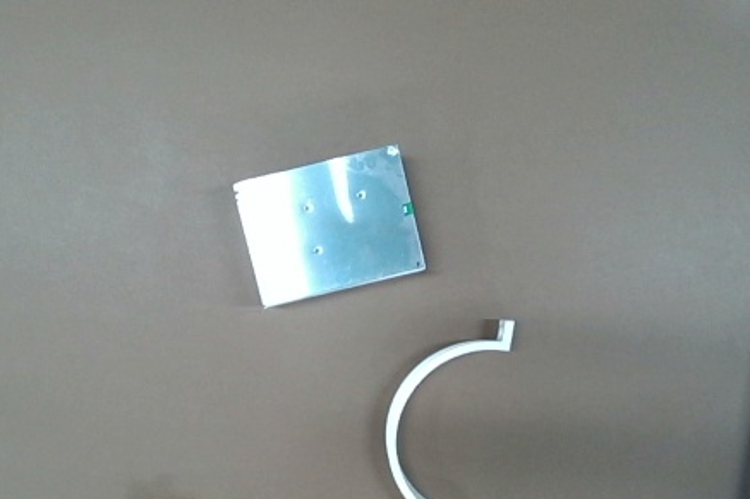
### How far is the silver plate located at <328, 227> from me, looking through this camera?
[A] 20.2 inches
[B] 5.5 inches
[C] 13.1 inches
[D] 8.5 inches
[A] 20.2 inches

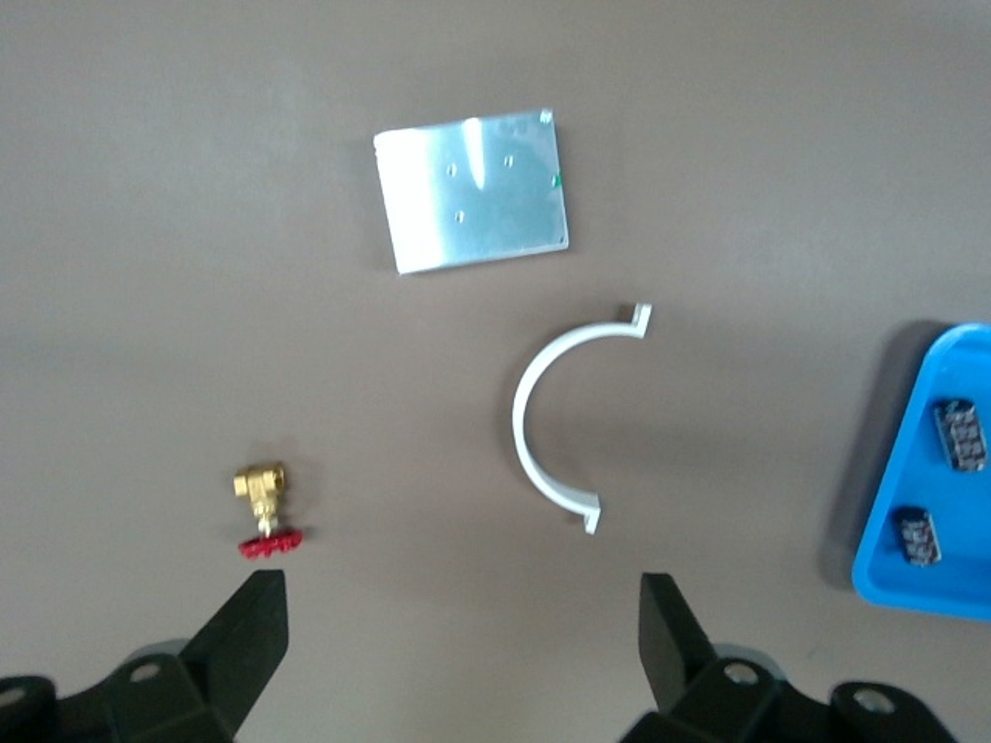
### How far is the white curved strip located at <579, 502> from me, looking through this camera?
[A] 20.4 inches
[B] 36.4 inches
[A] 20.4 inches

